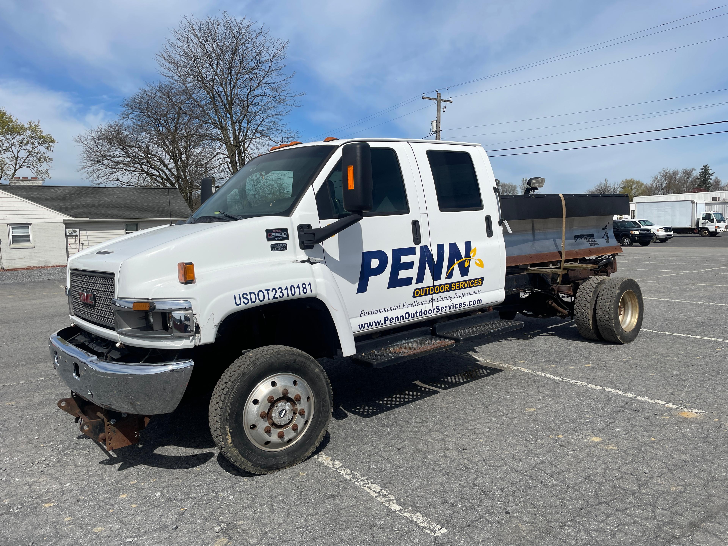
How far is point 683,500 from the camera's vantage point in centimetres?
319

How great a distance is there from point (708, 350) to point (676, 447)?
3.42 metres

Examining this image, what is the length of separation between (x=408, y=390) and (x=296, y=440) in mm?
1926

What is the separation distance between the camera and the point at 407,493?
3379mm

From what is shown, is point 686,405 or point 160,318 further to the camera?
point 686,405

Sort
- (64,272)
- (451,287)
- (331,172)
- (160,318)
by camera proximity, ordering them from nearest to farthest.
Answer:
(160,318)
(331,172)
(451,287)
(64,272)

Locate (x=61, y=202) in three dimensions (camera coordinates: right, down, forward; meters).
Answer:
(-18.56, -4.33, 33.06)

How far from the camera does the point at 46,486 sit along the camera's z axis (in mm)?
3625

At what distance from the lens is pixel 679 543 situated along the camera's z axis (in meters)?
2.80

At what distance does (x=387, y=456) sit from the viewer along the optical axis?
3914 millimetres

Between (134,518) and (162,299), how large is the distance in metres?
1.31

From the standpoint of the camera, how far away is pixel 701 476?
347 cm

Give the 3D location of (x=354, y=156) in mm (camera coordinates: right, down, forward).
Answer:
(-63, -800, 3697)

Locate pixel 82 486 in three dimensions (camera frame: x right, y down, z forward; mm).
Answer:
(-1890, 1435, 3613)

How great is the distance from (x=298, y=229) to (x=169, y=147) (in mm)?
41395

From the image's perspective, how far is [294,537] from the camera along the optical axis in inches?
116

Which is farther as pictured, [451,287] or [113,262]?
[451,287]

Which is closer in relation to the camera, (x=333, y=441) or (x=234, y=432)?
(x=234, y=432)

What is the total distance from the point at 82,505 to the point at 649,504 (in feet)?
11.3

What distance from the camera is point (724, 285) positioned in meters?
12.8

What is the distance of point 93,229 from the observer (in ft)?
109

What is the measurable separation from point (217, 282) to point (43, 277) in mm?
23920

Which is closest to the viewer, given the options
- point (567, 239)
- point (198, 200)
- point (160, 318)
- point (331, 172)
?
point (160, 318)
